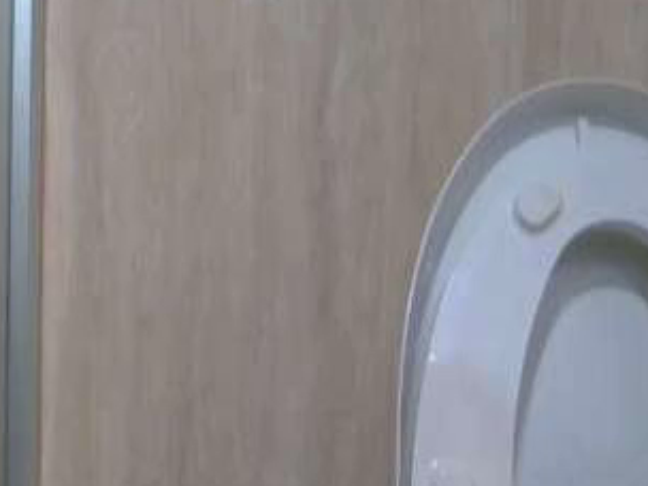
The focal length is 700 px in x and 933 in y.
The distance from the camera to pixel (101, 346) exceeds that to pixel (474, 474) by 31.8 centimetres.
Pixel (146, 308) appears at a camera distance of 85.9 centimetres.
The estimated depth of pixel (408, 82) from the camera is 89.1 centimetres.
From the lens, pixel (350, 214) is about 87.8 centimetres away.
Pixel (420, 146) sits 88.7 centimetres from the camera.
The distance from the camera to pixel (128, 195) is 86.8 centimetres.
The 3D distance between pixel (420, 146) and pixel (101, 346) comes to 44.4 centimetres.
